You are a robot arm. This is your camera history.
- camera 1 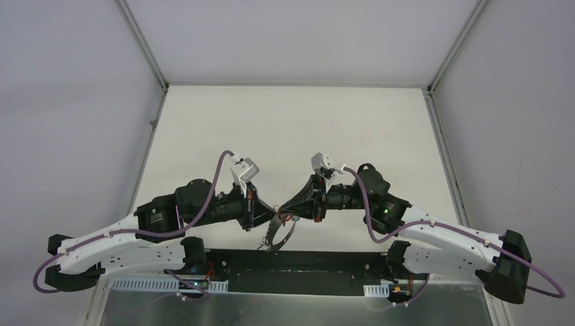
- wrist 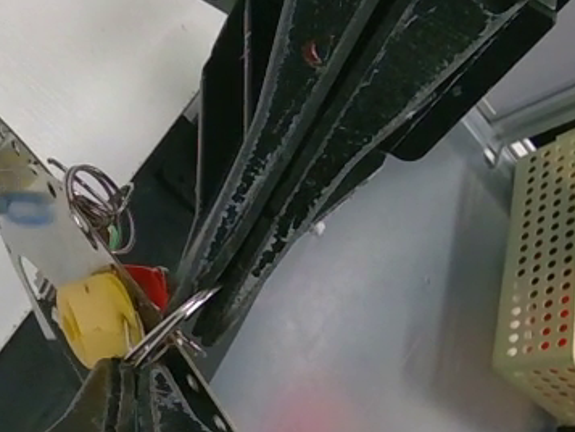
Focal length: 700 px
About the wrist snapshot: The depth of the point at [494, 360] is 28.1in.
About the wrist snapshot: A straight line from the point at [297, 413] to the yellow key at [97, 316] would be 16.5in long.
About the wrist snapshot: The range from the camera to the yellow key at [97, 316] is 5.1in.
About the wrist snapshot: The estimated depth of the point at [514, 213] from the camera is 31.9in.
